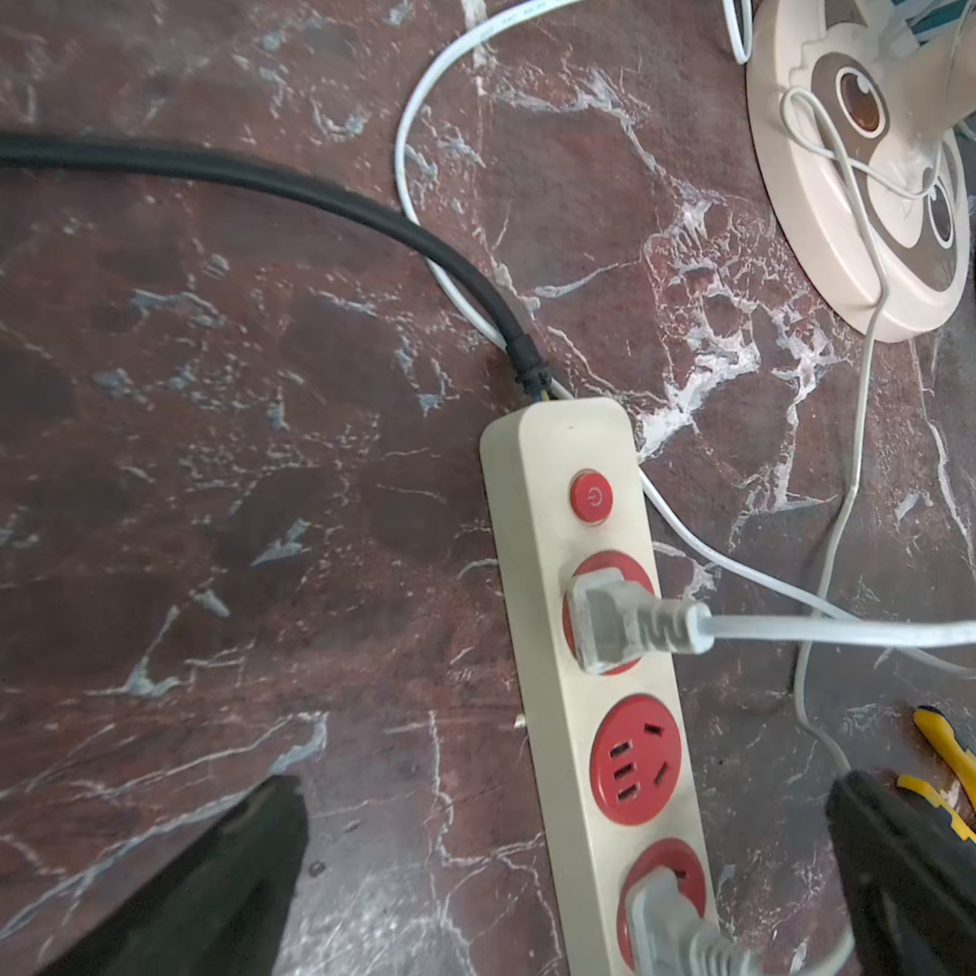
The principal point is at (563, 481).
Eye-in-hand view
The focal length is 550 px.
Q: Work out the vector from the gripper's fingertips to the red button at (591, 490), giving x, y, z in cm along the camera axes x right, y down, z forward.
A: (0.9, -4.9, 8.4)
Q: Find x, y, z, in cm, such that the power strip is at the fingertip point plus (x, y, z) along the camera axes x right, y down, z forward.
A: (-0.2, -5.9, 8.1)
